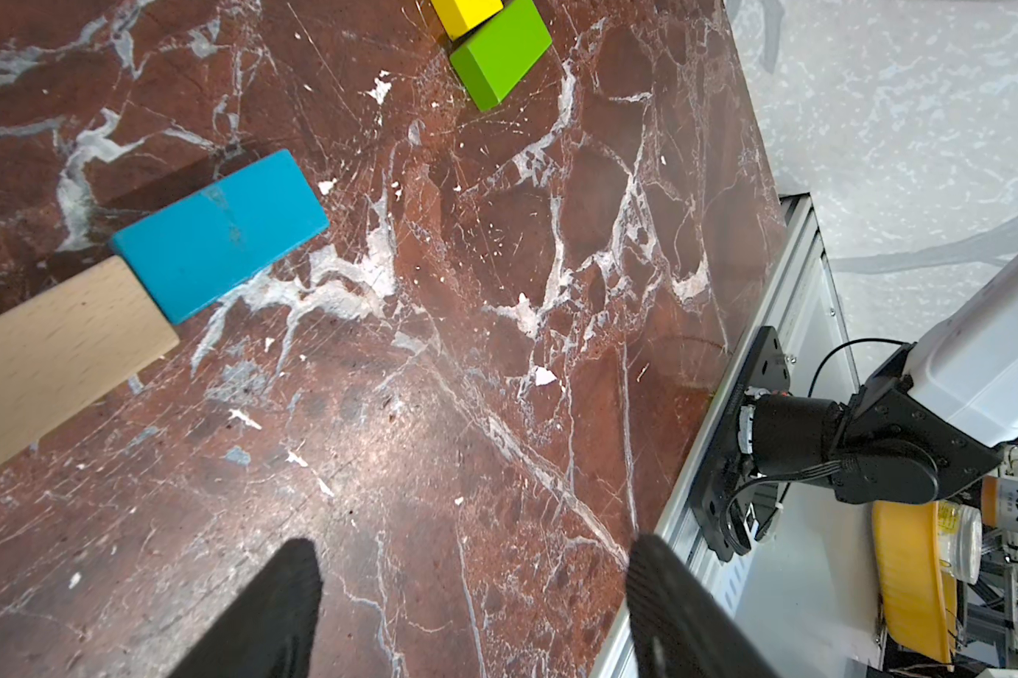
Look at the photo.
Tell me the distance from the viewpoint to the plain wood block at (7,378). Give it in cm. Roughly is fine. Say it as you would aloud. twelve centimetres
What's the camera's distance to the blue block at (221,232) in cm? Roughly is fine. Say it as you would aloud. sixteen centimetres
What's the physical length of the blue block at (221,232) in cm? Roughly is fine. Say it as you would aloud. six centimetres
